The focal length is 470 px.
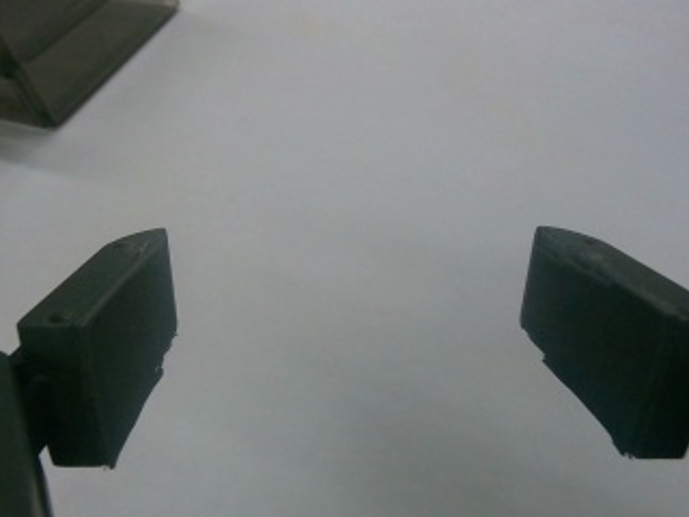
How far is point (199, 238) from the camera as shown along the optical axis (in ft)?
0.63

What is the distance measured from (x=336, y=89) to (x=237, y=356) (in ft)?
0.52

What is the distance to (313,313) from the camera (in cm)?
17.3

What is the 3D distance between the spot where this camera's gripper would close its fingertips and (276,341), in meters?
0.06

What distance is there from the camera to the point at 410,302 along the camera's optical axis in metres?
0.17

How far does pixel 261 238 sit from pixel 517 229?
0.10m

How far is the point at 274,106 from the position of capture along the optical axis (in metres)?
0.24

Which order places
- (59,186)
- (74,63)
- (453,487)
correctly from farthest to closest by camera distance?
(74,63)
(59,186)
(453,487)

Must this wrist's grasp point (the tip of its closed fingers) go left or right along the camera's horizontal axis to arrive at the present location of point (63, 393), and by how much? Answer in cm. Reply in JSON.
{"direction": "left", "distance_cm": 4.2}

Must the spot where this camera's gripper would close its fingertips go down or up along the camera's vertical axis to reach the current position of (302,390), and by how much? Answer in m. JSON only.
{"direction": "down", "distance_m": 0.038}

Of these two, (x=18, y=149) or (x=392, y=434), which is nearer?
(x=392, y=434)

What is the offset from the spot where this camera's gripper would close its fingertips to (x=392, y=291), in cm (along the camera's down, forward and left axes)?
(0.6, 6.5, -1.6)

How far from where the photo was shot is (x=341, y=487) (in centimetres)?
13.8

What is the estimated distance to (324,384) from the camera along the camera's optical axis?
0.16m

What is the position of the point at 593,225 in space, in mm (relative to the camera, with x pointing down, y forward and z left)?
(-14, 197, -101)

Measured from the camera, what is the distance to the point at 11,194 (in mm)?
208

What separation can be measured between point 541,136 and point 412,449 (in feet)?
0.53

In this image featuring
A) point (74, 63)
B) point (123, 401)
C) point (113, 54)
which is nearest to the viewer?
point (123, 401)

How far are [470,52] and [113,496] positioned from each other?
272 mm

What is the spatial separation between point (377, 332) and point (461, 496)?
57 millimetres

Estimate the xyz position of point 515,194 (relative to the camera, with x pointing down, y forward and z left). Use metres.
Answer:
(-0.027, 0.207, -0.073)

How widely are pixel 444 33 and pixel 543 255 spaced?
9.31 inches

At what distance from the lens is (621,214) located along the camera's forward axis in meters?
0.20

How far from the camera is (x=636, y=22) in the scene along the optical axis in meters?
0.28

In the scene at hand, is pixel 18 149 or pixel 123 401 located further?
pixel 18 149

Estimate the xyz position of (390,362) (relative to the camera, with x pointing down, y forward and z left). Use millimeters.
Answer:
(36, 161, -16)

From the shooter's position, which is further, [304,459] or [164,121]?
[164,121]
